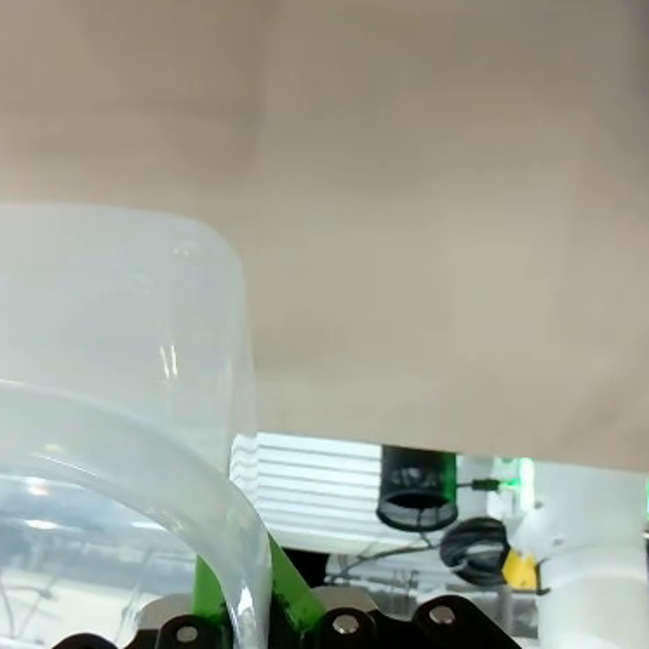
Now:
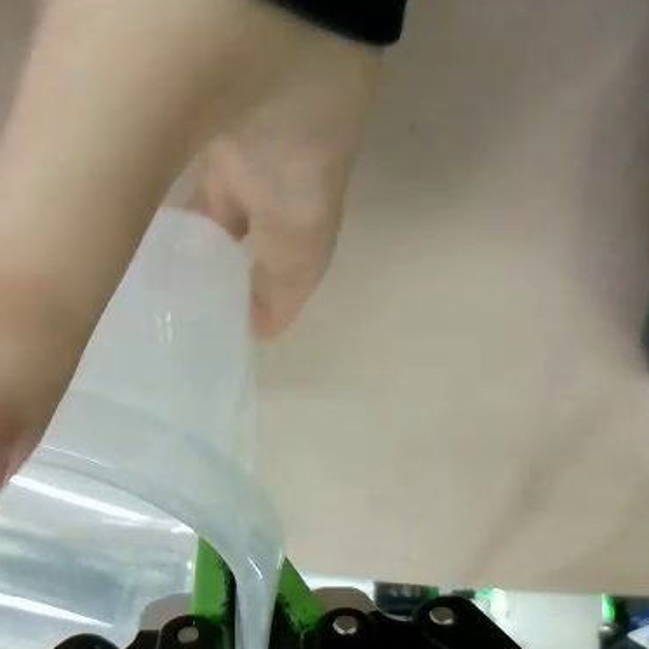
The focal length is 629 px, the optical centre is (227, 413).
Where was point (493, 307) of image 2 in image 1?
[501, 10]
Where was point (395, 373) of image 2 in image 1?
[381, 111]
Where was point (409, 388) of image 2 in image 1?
[401, 135]
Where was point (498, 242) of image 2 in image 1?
out of view
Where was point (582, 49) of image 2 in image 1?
out of view
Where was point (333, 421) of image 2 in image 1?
[304, 192]
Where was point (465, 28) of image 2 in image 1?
out of view
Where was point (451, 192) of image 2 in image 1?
out of view
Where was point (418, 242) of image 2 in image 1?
out of view
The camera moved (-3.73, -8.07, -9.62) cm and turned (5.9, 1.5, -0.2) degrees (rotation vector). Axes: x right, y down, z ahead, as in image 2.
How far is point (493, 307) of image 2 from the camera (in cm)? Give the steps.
Same point in image 1: (501, 10)
Lens distortion: too large to triangulate
Estimated depth ≈ 30.9 cm
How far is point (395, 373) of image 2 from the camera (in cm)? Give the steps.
Same point in image 1: (381, 111)
Lens distortion: too large to triangulate
Estimated depth ≈ 35.5 cm
